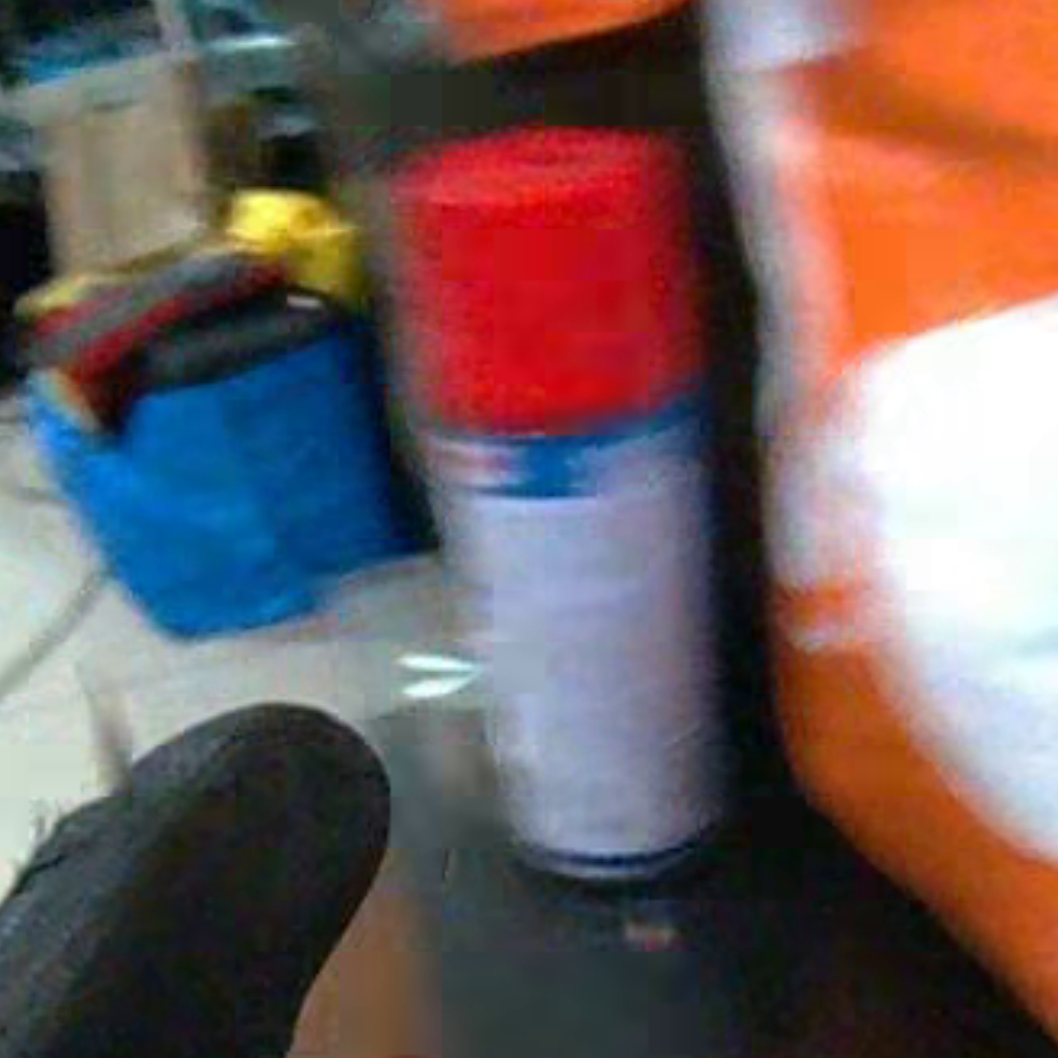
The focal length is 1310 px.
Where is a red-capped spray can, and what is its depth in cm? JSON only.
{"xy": [553, 298], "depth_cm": 27.8}
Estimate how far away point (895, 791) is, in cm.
29.6
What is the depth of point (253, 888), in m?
0.081
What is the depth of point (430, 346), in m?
0.291
